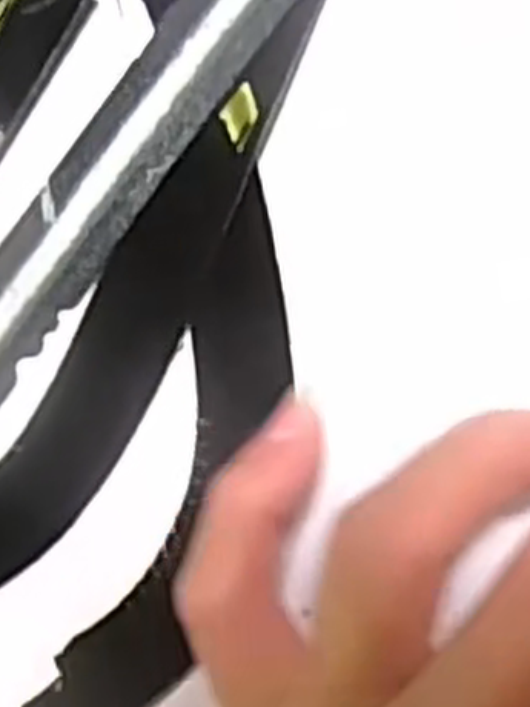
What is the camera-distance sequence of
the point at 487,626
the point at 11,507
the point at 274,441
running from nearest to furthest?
1. the point at 487,626
2. the point at 274,441
3. the point at 11,507

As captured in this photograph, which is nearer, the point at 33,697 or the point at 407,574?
the point at 407,574

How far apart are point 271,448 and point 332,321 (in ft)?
0.099

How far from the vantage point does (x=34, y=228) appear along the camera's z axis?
221 millimetres

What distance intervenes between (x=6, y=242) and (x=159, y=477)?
52 millimetres

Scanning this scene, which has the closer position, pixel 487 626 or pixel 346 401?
pixel 487 626

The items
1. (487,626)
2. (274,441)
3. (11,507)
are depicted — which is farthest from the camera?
(11,507)

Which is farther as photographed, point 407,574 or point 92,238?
point 92,238

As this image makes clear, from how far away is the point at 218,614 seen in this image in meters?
0.200

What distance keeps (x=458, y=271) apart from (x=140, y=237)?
60 millimetres

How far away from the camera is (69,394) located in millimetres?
223

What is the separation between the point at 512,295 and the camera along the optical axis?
0.755 ft

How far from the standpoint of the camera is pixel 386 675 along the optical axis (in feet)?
0.585

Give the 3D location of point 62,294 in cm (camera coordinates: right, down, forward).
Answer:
(-3.8, -1.1, 22.2)

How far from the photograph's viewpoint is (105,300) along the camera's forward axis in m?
0.220

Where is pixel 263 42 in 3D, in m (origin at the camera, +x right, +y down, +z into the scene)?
(0.000, -0.055, 0.212)

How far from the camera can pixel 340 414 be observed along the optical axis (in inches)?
8.71

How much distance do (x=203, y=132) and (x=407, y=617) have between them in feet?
0.300

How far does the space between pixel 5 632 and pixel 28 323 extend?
59mm

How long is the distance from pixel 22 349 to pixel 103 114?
0.152ft

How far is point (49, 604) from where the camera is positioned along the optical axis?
0.744ft

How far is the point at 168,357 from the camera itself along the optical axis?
8.70 inches

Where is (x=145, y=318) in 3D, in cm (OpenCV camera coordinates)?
(-2.2, -0.6, 22.0)
